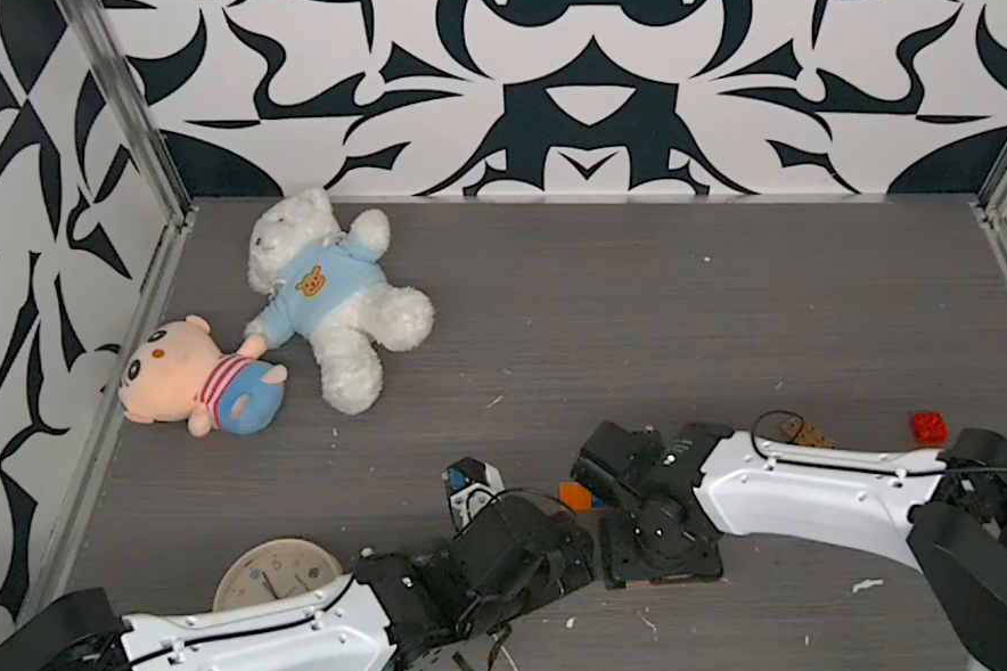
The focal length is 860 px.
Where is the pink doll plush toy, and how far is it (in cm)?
(238, 391), 94.5 cm
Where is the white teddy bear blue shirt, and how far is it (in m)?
(351, 312), 1.018 m
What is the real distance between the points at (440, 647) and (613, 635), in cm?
29.3
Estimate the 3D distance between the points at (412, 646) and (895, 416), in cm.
64.7
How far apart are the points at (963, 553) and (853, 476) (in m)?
0.096
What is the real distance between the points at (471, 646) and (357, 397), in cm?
29.0
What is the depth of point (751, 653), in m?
0.843
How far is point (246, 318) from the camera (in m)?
1.044
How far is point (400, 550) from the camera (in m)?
0.671
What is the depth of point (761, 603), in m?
0.879
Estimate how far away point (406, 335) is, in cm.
95.0
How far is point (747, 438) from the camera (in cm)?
64.3
